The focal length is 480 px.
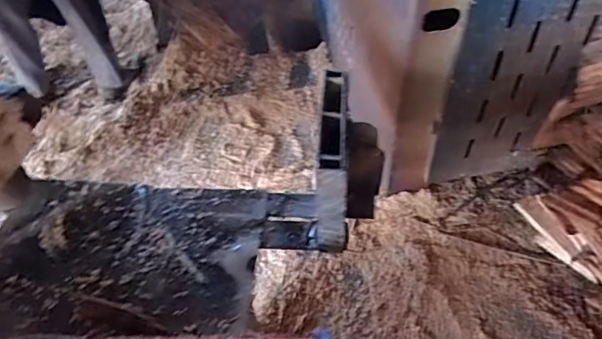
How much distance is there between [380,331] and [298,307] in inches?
9.94

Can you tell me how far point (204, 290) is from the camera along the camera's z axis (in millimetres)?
677

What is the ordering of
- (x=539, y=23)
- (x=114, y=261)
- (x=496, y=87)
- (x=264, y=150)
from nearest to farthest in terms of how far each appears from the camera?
1. (x=114, y=261)
2. (x=539, y=23)
3. (x=496, y=87)
4. (x=264, y=150)

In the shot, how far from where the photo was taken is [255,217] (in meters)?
0.75

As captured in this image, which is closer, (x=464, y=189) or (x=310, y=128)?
(x=464, y=189)

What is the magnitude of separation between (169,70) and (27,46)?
0.56 m

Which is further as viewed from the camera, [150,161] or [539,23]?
[150,161]

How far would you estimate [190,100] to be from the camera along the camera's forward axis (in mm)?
2159

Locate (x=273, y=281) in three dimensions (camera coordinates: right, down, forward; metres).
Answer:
(-0.085, 0.344, 1.503)

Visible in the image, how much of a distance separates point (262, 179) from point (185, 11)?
0.99 metres

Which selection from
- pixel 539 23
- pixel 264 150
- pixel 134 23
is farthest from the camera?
pixel 134 23

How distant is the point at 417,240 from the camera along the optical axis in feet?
5.23

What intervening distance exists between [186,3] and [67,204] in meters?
1.72

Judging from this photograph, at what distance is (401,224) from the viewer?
160.6 cm

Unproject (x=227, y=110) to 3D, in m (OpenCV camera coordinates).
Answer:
(-0.322, -0.257, 2.135)

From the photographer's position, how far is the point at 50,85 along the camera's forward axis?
7.185 ft

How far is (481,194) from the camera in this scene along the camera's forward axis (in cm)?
173.1

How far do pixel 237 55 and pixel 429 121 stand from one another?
4.027 feet

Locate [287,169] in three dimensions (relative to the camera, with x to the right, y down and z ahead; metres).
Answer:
(-0.048, 0.001, 1.820)

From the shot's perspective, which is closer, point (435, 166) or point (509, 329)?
point (509, 329)

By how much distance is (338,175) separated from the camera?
1.888 feet

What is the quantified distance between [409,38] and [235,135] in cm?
98.1

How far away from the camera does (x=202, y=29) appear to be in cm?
230.5
